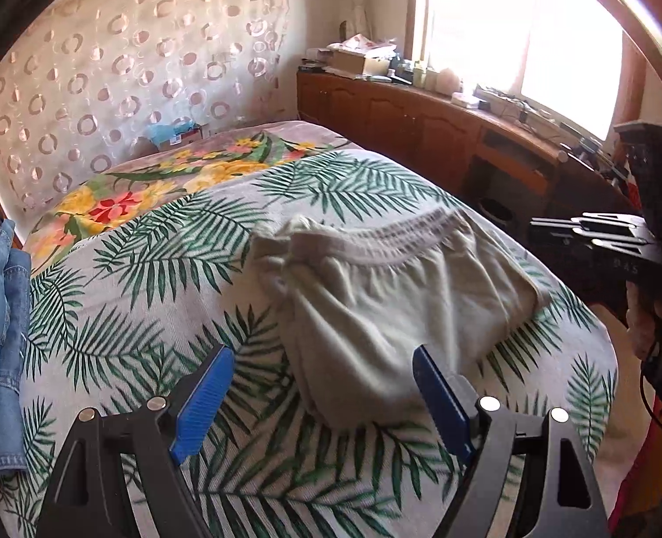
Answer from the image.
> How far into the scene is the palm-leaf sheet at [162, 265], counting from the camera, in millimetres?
205 millimetres
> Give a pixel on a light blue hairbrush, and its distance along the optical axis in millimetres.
not in the image
